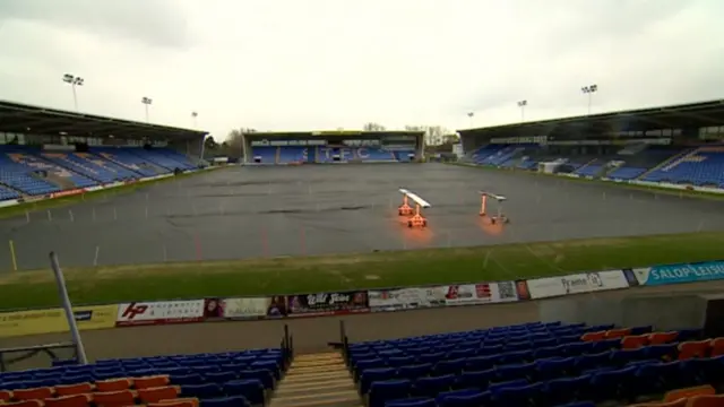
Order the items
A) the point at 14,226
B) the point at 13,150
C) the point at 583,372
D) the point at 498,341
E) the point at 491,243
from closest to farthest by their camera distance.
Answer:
the point at 583,372 < the point at 498,341 < the point at 491,243 < the point at 14,226 < the point at 13,150

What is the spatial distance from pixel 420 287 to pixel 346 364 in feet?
16.7

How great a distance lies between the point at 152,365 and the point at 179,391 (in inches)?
117

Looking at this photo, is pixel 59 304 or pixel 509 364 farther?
pixel 59 304

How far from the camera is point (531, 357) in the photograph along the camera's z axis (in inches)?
257

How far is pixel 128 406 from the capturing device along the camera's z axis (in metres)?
4.76

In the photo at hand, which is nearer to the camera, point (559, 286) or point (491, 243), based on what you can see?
point (559, 286)

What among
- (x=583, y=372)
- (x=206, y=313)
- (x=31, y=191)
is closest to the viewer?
(x=583, y=372)

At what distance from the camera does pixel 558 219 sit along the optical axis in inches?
1006

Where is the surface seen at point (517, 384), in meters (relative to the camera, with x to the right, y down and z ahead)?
(1.84, 2.15, 4.87)

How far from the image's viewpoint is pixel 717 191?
3675 centimetres

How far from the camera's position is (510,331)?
9328 mm

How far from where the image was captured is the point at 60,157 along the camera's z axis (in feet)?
169

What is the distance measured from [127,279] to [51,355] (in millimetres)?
6788

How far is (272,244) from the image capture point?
67.5ft

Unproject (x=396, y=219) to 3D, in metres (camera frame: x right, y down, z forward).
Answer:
(2.23, 1.06, 26.55)

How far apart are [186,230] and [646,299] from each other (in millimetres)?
22424

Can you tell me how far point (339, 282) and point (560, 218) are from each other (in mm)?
17324

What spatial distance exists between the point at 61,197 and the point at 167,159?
125ft

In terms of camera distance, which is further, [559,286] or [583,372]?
[559,286]

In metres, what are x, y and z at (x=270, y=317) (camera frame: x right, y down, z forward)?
(-2.75, 3.44, 12.43)

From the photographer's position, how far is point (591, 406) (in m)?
3.71

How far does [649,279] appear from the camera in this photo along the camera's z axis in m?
14.0
